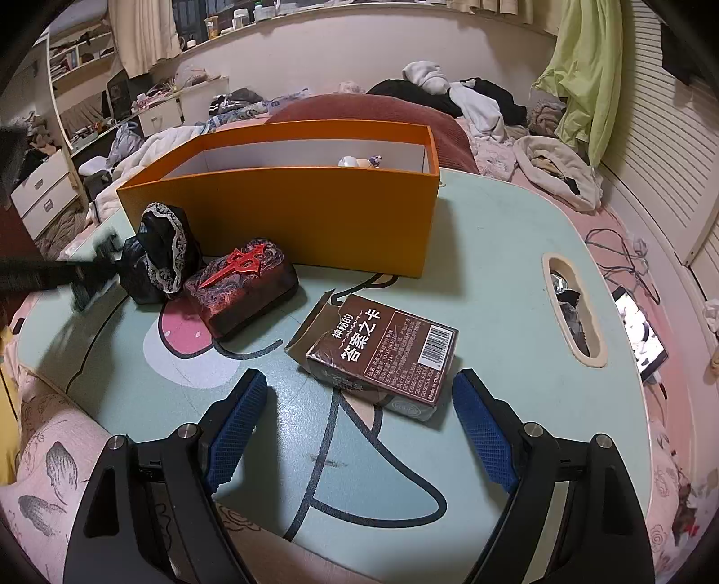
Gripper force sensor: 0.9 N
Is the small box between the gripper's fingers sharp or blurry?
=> Fairly sharp
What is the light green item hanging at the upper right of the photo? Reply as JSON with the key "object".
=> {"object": "hanging cloth"}
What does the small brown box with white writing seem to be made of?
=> Thin cardboard
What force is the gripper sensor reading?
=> The gripper force sensor reads 0.9 N.
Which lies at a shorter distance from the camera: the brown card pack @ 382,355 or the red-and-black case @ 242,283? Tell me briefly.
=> The brown card pack is closest.
